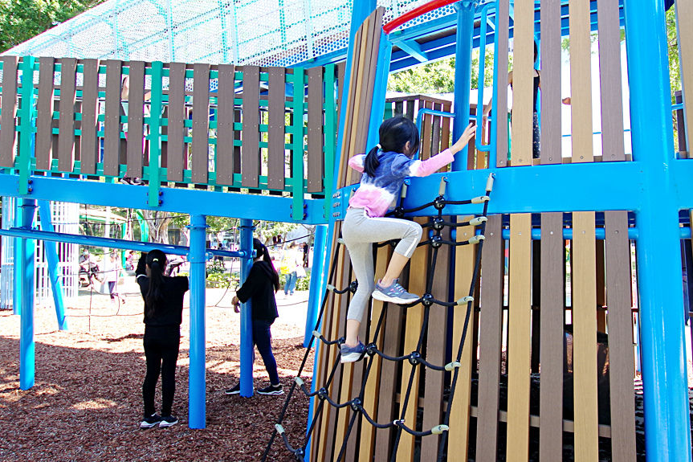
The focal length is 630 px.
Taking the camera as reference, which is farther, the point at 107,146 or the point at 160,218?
the point at 160,218

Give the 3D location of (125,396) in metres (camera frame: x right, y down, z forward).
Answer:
(-2.34, 1.76, 6.97)

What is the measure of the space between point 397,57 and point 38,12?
1642 centimetres

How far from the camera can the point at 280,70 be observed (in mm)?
5784

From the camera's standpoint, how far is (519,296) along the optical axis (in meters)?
3.06

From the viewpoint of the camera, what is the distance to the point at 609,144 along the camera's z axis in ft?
9.24

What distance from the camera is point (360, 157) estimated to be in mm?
3536

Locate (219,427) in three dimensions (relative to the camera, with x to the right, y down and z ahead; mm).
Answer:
(-1114, 1753, 5751)

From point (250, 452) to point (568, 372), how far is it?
2.53 meters

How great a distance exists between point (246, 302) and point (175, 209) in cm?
128

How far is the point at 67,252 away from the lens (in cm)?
1693

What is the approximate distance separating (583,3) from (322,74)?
3.16m

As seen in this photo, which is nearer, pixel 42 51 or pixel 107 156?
pixel 107 156

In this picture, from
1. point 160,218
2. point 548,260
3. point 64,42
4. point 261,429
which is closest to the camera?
point 548,260

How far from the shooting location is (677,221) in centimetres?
265

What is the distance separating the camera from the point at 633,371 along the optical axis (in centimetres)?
275

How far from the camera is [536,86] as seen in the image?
3.67 meters

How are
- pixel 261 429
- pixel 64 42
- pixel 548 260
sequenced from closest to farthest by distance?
pixel 548 260
pixel 261 429
pixel 64 42

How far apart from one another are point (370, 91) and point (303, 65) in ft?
17.3

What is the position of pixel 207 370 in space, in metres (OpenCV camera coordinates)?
(-1.78, 1.81, 8.38)

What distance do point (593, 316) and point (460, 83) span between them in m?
3.43

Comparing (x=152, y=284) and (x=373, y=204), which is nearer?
(x=373, y=204)

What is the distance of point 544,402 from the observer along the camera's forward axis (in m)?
2.94
